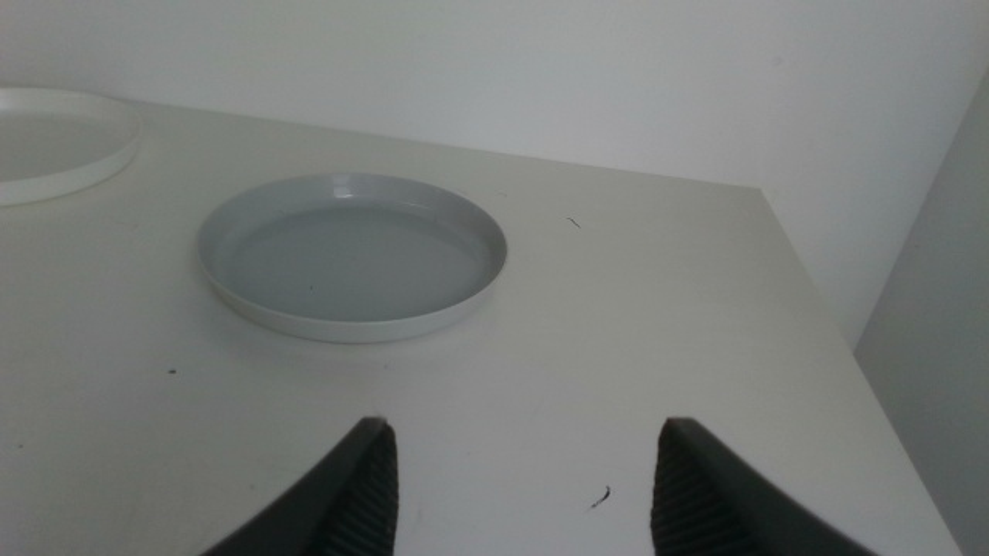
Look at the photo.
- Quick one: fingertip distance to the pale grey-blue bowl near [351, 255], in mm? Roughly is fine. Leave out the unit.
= 345
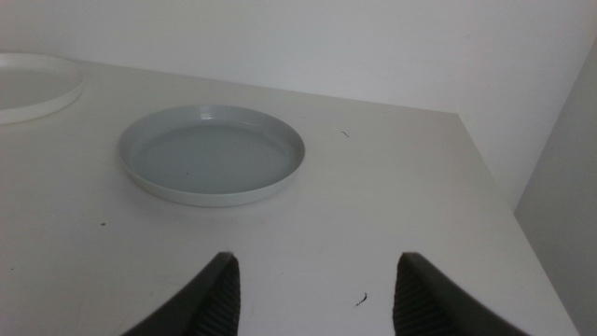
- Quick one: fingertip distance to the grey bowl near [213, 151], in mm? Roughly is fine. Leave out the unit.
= 351
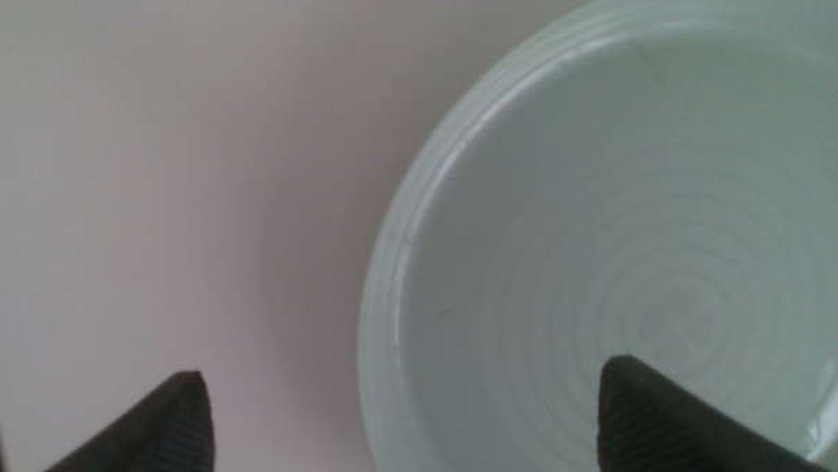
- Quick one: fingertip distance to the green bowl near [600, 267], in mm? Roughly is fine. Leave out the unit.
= 90
